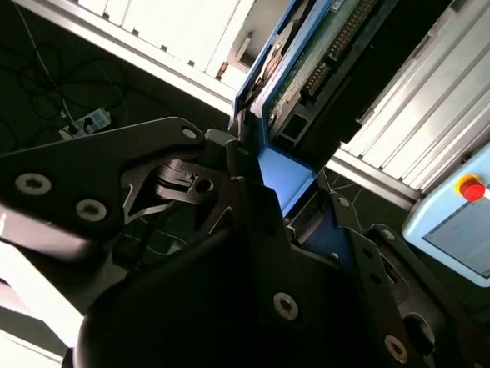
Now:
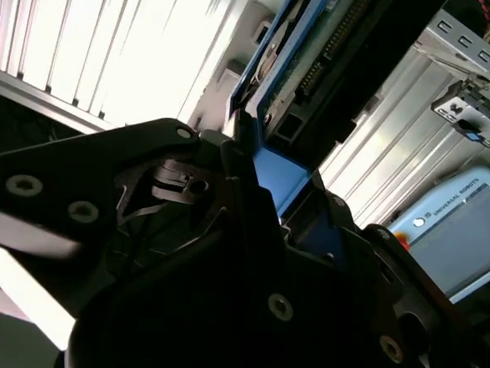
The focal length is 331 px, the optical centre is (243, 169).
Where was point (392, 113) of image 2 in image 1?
[475, 27]
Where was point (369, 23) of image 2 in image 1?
moved
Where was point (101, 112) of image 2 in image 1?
[134, 29]
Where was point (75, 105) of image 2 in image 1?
[106, 18]
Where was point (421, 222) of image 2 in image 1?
out of view
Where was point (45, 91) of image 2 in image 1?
[72, 0]
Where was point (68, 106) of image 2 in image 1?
[98, 19]
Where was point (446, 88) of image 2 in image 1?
out of view
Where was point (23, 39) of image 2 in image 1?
out of view
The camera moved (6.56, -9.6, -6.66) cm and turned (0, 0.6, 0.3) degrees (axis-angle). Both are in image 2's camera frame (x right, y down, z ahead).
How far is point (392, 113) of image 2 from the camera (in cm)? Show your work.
In image 1: (475, 27)
Lens distortion: small
Without the rotation = (475, 27) rotated by (0, -0.6, -0.3) degrees = (469, 27)
Parallax in y = 27 − 113 = -86 px
Pixels from centre = 27 − 169 = -142 px
Depth = (focal length × move down − pixels from centre × move ahead) / parallax = (331 × (-9.6) − (-142) × (-6.66)) / (-86) = (-3177.6 − 945.72) / (-86) = -4123.32 / (-86) = 47.9 cm
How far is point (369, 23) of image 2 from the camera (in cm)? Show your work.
In image 1: it moved, so can't triangulate
Estimated depth ≈ 10.7 cm
